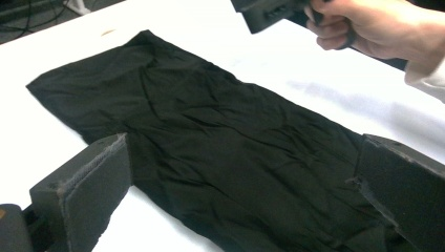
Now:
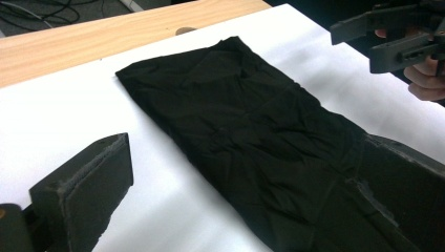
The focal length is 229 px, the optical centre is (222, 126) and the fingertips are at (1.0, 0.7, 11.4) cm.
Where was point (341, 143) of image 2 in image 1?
[252, 109]
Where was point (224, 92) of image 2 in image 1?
[129, 84]
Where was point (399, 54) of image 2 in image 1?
[264, 11]
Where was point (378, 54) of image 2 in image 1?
[248, 14]
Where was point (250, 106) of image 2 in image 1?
[158, 92]
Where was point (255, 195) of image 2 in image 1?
[153, 170]
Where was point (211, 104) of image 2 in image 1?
[117, 97]
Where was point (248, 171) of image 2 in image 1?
[144, 150]
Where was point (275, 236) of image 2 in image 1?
[170, 202]
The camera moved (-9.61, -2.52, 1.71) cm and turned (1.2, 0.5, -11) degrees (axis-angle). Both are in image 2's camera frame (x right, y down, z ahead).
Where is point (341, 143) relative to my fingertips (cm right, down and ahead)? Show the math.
Match in image 1: (252, 109)
Lens distortion: small
With the camera's turn undone = (252, 109) rotated by (-1.2, -0.5, 11) degrees = (252, 120)
Parallax in x = 252 - 341 = -89 px
Pixels from centre = 252 - 222 = 30 px
Depth = (focal length · move right - pixels from centre · move ahead) / parallax = (229 · (-9.61) - 30 · 1.71) / (-89) = (-2200.69 - 51.3) / (-89) = -2251.99 / (-89) = 25.3 cm
Right of the camera ≈ 13.3 cm
Down from the camera ≈ 1.9 cm
From the fingertips = (right, down, depth) - fingertips = (13.3, 1.9, 25.3) - (1.0, 0.7, 11.4) = (12.3, 1.2, 13.9) cm
Would the fingertips close on that exact spot? no
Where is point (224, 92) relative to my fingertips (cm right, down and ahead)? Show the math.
Match in image 1: (129, 84)
Lens distortion: small
With the camera's turn undone = (129, 84) rotated by (-1.2, -0.5, 11) degrees = (136, 72)
Parallax in x = 136 - 224 = -88 px
Pixels from centre = 136 - 222 = -86 px
Depth = (focal length · move right - pixels from centre · move ahead) / parallax = (229 · (-9.61) - (-86) · 1.71) / (-88) = (-2200.69 - (-147.06)) / (-88) = -2053.63 / (-88) = 23.3 cm
Right of the camera = (x - centre x) · depth / focal length = (224 - 222) · 23.3 / 229 = 0.2 cm
Down from the camera = (y - centre y) · depth / focal length = (92 - 126) · 23.3 / 229 = -3.5 cm
From the fingertips = (right, down, depth) - fingertips = (0.2, -3.5, 23.3) - (1.0, 0.7, 11.4) = (-0.8, -4.2, 11.9) cm
Would the fingertips close on that exact spot? no
